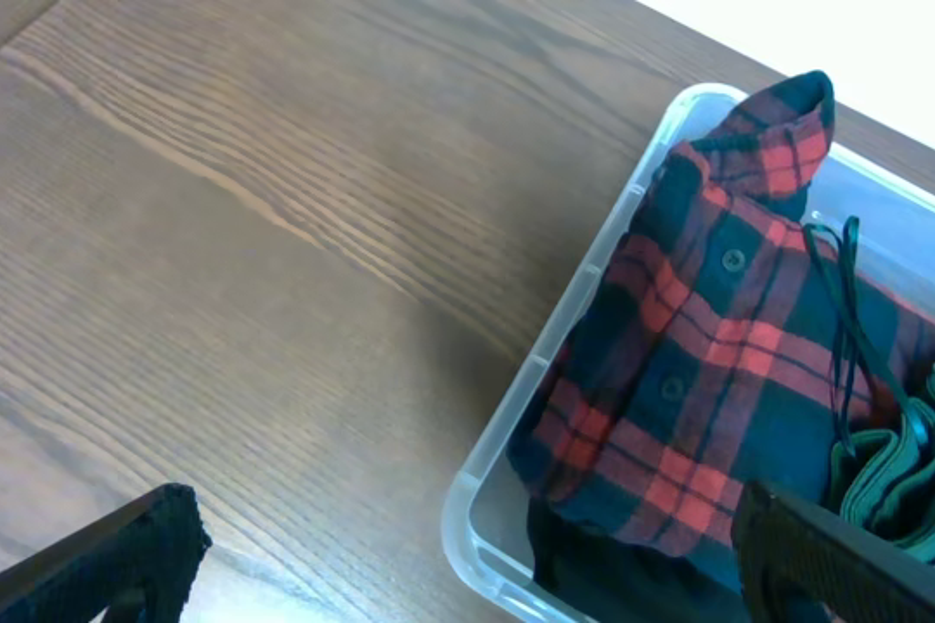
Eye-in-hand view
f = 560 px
- Does the dark green cloth near x=918, y=494 lie closer than 20 inches to the tips of the claw? (yes/no)
- Yes.
- Which side of the fingers is the plaid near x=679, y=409 on, and how far over? A rough figure will do.
- Right: 4 inches.
- Relative to the gripper, is the container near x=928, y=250 on the left? (yes/no)
- No.
